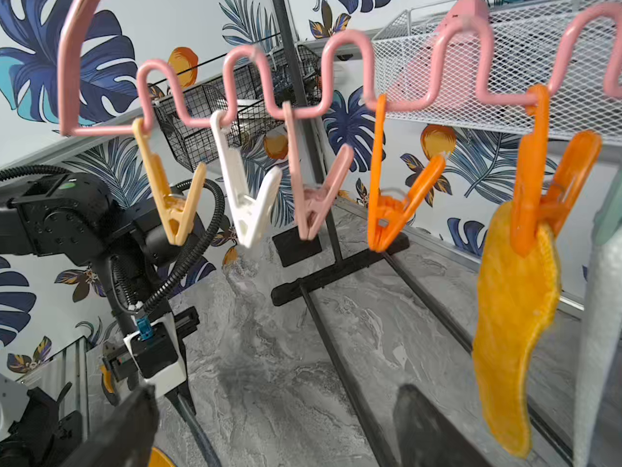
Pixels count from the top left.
### What offset, measured in the gripper's frame, separates the fingertips from the orange clip located at (533, 207)? Measure in inches. Roughly is fine.
right 5 inches; up 1 inch; forward 3 inches

